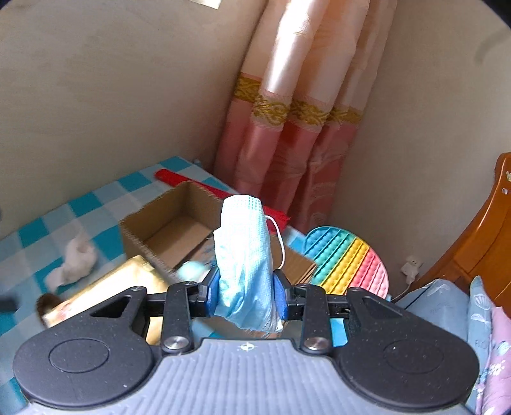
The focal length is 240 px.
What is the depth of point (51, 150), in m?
0.258
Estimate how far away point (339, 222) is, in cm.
111.0
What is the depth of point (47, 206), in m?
0.297
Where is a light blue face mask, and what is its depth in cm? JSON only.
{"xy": [242, 239], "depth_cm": 13.4}
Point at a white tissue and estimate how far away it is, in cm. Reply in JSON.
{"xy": [80, 257], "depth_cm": 24.6}
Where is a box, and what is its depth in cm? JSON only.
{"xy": [167, 231], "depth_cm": 35.2}
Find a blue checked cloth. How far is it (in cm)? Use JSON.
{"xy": [100, 218], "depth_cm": 33.6}
